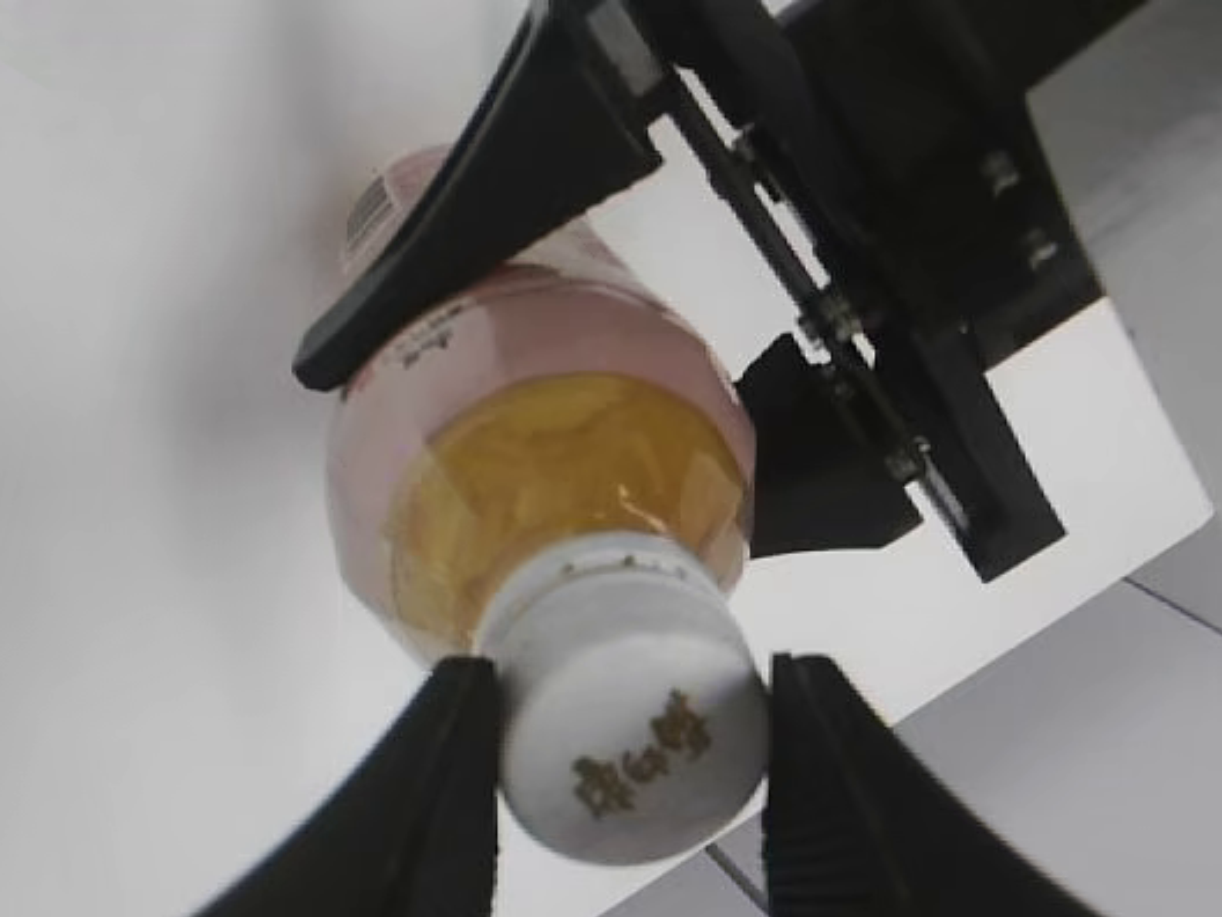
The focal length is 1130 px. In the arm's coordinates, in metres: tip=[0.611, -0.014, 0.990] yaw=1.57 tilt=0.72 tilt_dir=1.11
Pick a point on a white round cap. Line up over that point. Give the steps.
White round cap: pixel (635, 735)
Spot straight below the gripper: (637, 752)
Gap right in the picture ~ -0.003 m
Gap up in the picture ~ 0.009 m
Picture right, in the arm's axes = (cos(yaw), sin(yaw)) = (cos(1.57), sin(1.57)) = (0.001, 1.000)
Picture up, in the arm's axes = (-sin(yaw), cos(yaw)) = (-1.000, 0.001)
Move = gap right * picture right + gap up * picture up = -0.003 * (0.001, 1.000) + 0.009 * (-1.000, 0.001) = (-0.009, -0.003) m
Target = tip + move = (0.611, -0.014) + (-0.009, -0.003) = (0.602, -0.017) m
Length of the move = sqrt((-0.009)**2 + (-0.003)**2) = 0.009 m
Lined up to begin with (within 0.02 m)? 0.009 < 0.02, so yes
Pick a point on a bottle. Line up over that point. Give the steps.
Bottle: pixel (542, 450)
Spot straight below the gripper: (637, 752)
Gap right in the picture ~ 0.014 m, ignoring height (the point only appears left of the landing spot because of the viewpoint)
Gap up in the picture ~ 0.012 m
Picture right, in the arm's axes = (cos(yaw), sin(yaw)) = (cos(1.57), sin(1.57)) = (0.001, 1.000)
Picture up, in the arm's axes = (-sin(yaw), cos(yaw)) = (-1.000, 0.001)
Move = gap right * picture right + gap up * picture up = 0.014 * (0.001, 1.000) + 0.012 * (-1.000, 0.001) = (-0.012, 0.014) m
Target = tip + move = (0.611, -0.014) + (-0.012, 0.014) = (0.599, 0.000) m
Length of the move = sqrt((-0.012)**2 + 0.014**2) = 0.018 m
Lined up to begin with (within 0.02 m)? 0.018 < 0.02, so yes
